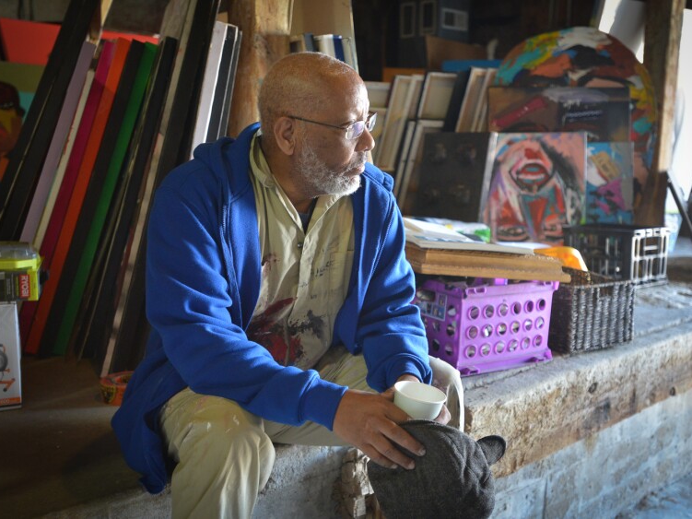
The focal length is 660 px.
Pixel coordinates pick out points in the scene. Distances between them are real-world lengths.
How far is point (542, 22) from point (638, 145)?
2830 mm

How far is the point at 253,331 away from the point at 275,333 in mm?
62

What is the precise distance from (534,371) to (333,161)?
4.24 feet

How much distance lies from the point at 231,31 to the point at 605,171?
2.76 meters

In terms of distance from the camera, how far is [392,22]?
7153 millimetres

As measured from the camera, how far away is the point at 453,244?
2.38 metres

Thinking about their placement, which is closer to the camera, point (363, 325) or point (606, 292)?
point (363, 325)

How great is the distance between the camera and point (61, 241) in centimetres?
274

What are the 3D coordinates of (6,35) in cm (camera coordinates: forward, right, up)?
(367, -187, 123)

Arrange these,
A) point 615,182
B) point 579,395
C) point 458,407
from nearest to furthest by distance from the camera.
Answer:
point 458,407
point 579,395
point 615,182

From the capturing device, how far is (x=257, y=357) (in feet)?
4.87

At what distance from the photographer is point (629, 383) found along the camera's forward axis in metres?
2.79

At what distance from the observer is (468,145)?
4098 millimetres

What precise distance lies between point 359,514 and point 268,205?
987 mm

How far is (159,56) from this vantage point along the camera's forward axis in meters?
2.61

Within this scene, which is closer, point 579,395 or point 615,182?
point 579,395

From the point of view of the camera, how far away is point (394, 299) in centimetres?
188

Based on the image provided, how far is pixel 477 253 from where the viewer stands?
240cm

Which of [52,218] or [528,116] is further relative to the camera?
[528,116]

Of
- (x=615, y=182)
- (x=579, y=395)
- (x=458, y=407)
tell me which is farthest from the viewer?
(x=615, y=182)

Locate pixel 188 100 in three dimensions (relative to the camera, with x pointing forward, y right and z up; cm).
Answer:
(251, -60, 60)

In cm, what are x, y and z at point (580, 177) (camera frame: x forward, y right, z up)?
(412, 149, 52)

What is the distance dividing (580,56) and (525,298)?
2.61 meters
